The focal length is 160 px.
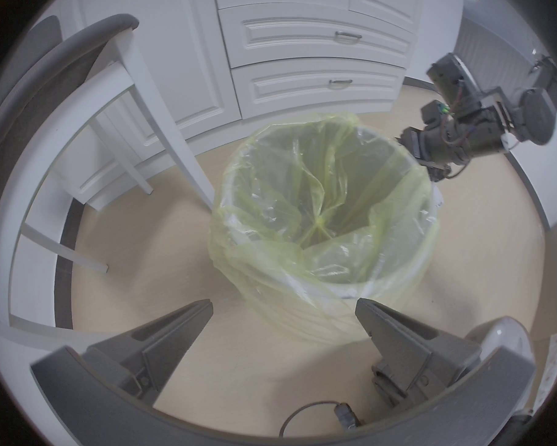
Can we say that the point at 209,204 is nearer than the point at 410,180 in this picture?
No

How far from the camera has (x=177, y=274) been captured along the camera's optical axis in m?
0.351

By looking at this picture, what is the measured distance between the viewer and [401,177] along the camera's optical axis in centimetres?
15.7

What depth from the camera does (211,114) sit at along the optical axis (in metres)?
0.444

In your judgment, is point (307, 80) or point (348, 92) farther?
point (348, 92)

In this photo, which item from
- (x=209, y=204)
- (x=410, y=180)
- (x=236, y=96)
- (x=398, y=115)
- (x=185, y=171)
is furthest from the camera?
(x=398, y=115)

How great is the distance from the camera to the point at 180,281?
0.341 metres

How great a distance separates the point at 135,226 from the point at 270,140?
0.550m

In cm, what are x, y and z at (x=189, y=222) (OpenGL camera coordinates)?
(-25.5, 0.1, -41.7)

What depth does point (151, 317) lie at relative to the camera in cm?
30.1

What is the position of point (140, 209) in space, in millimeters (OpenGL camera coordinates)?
(-507, 52, -468)

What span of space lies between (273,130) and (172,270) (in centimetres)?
39.8

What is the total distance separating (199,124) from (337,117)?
47.9 centimetres

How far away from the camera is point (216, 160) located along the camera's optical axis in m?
0.536

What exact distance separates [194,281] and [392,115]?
1.127 m

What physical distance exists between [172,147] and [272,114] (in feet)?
1.531

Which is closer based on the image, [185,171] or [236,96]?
[185,171]

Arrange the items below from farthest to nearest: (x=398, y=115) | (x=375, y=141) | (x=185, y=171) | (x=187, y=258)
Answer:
(x=398, y=115), (x=187, y=258), (x=185, y=171), (x=375, y=141)

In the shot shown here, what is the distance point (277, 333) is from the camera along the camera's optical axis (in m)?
0.282

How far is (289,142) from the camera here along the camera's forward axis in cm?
21.4

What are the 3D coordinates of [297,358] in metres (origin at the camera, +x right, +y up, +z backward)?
(0.037, -0.271, -0.255)

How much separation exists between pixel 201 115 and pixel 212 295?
540 mm

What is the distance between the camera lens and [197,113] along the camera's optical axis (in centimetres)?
42.3
